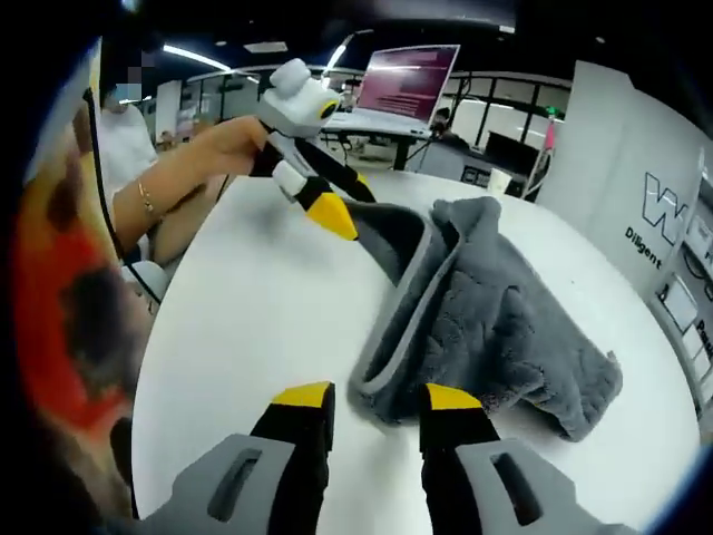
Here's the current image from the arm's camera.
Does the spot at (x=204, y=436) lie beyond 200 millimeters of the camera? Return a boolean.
False
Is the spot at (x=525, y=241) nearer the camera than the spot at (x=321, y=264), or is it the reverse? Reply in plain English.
The nearer one is the spot at (x=321, y=264).
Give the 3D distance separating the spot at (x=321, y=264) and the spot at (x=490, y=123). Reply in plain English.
I get 4569 millimeters.
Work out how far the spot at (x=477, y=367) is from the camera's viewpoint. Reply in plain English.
About 138 millimeters.
